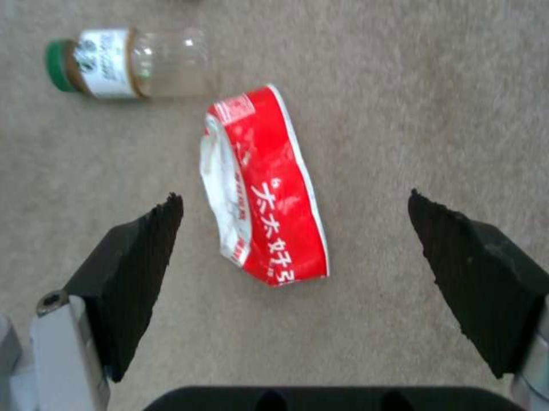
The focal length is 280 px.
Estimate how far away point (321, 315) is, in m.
0.278
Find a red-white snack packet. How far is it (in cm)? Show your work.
Position in the image: (256, 178)
Endpoints: (210, 203), (309, 177)
Apparent size = √((309 - 210)² + (203 - 177)²) = 102 px
True size ≈ 10.4 cm
Depth = focal length · true size / apparent size = 280 · 10.4 / 102 = 28.5 cm
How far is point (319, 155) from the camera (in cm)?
30.8
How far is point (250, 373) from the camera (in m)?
0.269
